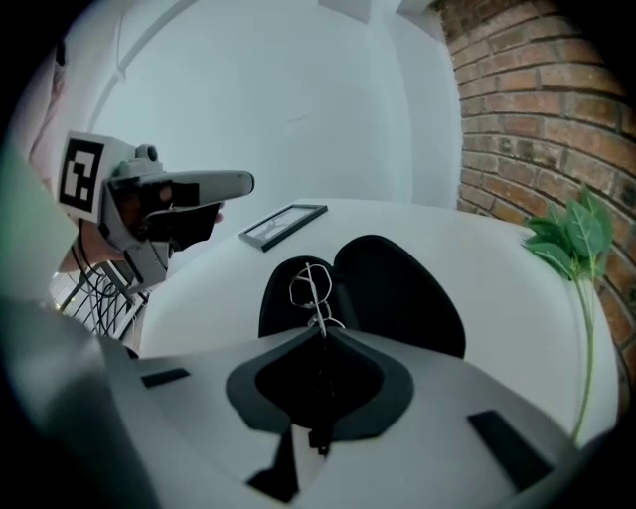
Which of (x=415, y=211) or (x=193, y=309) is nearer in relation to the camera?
(x=193, y=309)

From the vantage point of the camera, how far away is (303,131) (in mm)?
501

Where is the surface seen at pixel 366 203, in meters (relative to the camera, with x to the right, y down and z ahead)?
(0.116, -0.132, 0.377)

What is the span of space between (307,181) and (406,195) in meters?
0.420

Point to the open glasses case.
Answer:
(402, 293)

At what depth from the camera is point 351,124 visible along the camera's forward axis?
0.477 metres

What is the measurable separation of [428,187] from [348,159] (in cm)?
33.7

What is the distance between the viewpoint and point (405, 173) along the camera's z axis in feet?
1.590

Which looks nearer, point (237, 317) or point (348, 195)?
point (237, 317)

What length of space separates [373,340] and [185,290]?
35.7 cm

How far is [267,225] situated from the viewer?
0.387 meters

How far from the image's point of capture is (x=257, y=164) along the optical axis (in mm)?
574

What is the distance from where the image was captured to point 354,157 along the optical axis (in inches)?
21.77

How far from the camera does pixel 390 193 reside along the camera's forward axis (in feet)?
2.057

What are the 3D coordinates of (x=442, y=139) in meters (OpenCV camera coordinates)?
(0.414, -0.391, 0.355)

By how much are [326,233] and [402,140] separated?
482 mm

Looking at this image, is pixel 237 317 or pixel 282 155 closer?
pixel 237 317

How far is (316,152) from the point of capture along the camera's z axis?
548 millimetres
